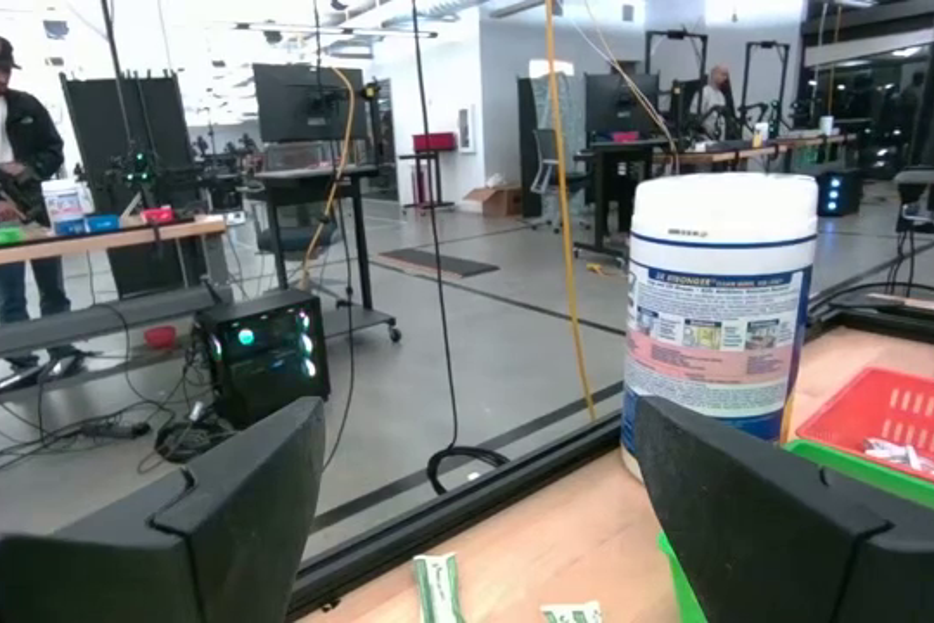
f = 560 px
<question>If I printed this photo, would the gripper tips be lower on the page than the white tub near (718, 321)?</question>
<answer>Yes.</answer>
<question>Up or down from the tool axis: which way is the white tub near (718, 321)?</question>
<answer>Down.</answer>
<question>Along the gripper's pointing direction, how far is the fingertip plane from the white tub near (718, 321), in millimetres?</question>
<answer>210 mm.</answer>
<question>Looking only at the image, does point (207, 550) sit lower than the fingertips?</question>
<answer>Yes.</answer>
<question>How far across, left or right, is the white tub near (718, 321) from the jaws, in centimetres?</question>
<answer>16.1 cm right.</answer>
